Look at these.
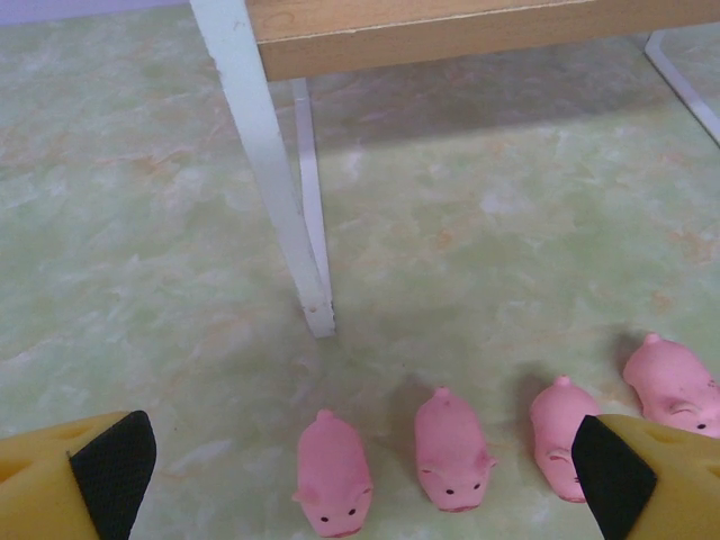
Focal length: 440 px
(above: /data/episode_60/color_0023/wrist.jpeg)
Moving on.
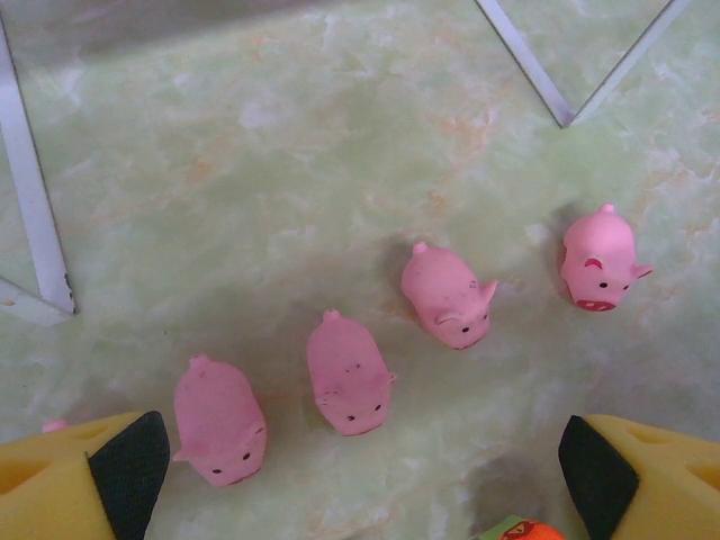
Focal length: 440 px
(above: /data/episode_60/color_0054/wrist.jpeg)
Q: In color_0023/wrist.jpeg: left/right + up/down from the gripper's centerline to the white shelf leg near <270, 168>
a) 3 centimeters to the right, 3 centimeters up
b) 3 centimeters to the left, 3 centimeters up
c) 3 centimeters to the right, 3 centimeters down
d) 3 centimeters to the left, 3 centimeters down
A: b
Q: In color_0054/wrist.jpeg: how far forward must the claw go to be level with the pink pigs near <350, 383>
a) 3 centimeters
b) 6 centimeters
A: b
